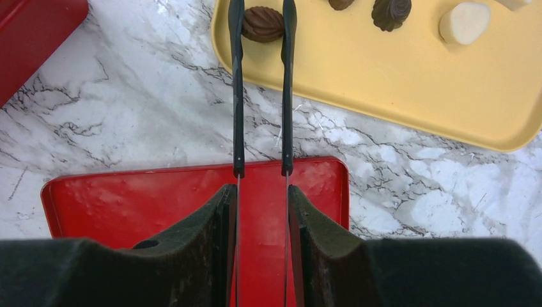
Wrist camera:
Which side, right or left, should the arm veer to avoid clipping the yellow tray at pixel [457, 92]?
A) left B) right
A
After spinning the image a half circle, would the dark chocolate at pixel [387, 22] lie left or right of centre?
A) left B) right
A
